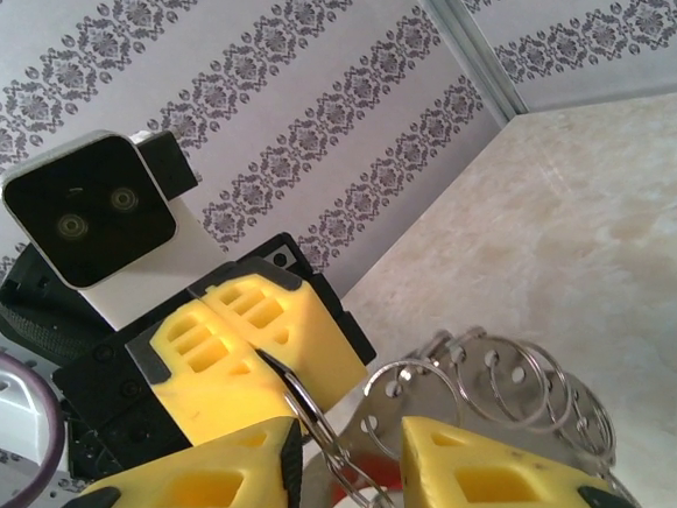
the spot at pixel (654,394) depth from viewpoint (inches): 11.6
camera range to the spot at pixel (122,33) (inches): 23.9
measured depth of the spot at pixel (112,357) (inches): 6.1
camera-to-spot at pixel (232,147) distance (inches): 26.7
